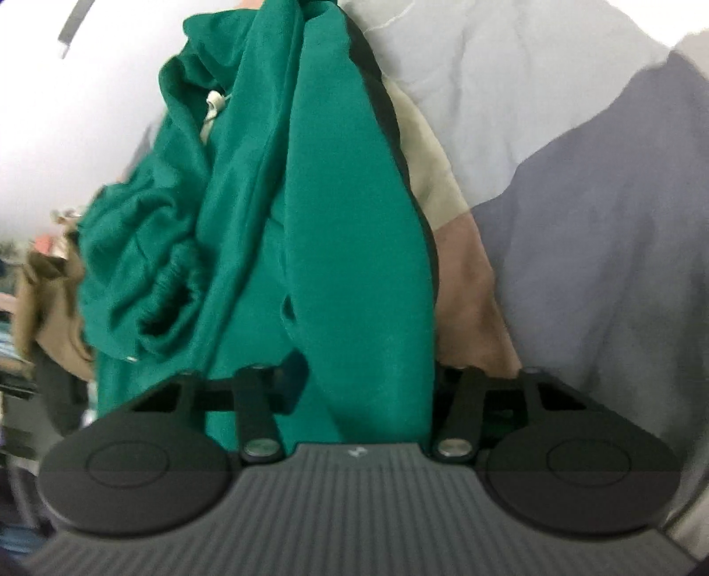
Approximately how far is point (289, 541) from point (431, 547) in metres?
0.021

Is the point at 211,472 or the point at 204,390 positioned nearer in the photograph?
the point at 211,472

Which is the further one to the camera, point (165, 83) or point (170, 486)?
point (165, 83)

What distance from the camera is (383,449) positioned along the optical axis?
58 millimetres

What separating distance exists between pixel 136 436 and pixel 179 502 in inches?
0.81

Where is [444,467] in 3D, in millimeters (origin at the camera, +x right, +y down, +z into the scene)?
(15, 35, 53)

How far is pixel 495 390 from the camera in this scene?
3.09 inches

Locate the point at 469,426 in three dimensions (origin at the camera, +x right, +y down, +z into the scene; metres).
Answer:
(0.023, 0.031, 0.063)

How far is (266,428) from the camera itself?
0.208ft

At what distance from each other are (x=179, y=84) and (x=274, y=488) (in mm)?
415

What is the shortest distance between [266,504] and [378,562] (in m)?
0.021

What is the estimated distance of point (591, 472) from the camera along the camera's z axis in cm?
4.2

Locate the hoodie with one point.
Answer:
[346, 248]

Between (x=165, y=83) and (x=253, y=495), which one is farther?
(x=165, y=83)

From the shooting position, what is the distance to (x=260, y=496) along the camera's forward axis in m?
0.045

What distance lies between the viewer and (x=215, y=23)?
25.2 cm

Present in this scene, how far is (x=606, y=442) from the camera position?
48 mm

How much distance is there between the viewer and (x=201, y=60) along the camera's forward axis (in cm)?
26.9
